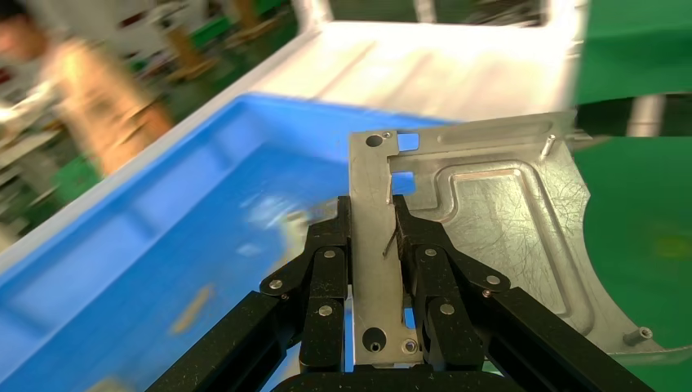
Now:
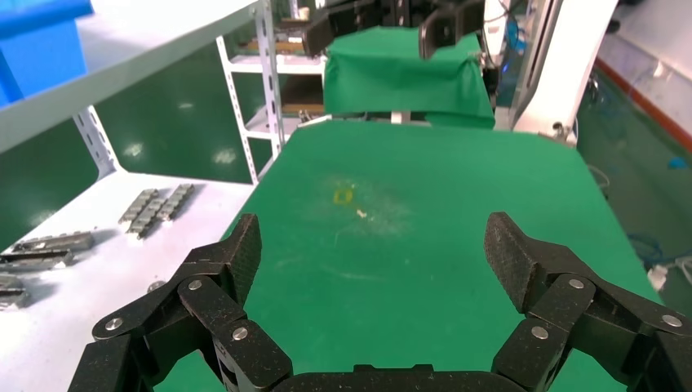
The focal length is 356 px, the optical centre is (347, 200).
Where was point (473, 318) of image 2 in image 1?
out of view
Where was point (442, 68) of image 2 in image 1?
out of view
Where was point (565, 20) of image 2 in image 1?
out of view
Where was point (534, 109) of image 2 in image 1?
out of view
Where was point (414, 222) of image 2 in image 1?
out of view
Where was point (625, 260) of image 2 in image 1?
out of view
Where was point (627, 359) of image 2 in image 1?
on the gripper
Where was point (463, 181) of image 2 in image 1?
out of view
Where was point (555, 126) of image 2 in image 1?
out of view
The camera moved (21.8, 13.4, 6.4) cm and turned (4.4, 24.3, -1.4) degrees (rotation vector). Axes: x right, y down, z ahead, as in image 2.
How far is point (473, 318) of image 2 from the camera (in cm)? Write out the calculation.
Same point in image 1: out of view, so can't triangulate
Depth ≈ 43.9 cm
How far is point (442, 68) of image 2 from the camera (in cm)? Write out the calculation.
Same point in image 1: out of view, so can't triangulate
Depth ≈ 134.3 cm
